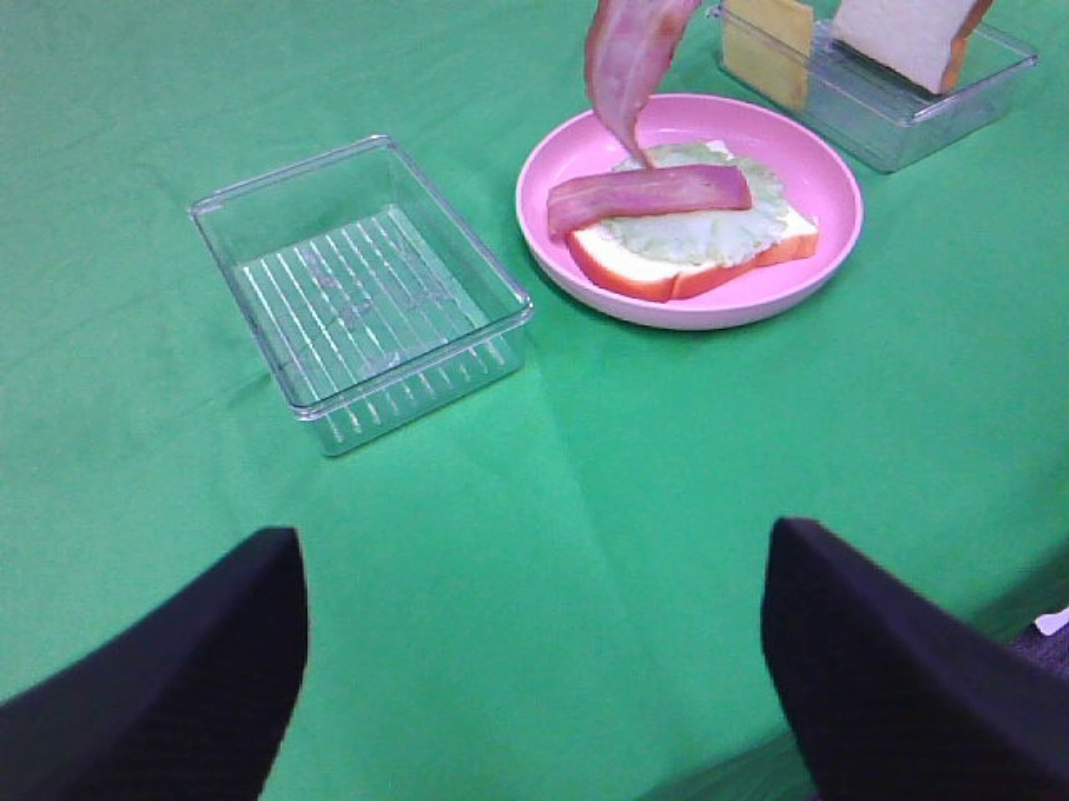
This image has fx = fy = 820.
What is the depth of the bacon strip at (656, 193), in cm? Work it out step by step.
Physical size ~ 12.4 cm
Opposite edges: (548, 210), (746, 180)
Size in the image = sqrt((746 - 548)**2 + (210 - 180)**2) = 200 px
Distance = focal length * physical size / size in the image = 820 * 12.4 / 200 = 50.8 cm
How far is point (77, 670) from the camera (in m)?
0.08
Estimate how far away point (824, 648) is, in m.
0.10
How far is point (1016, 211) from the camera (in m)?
0.53
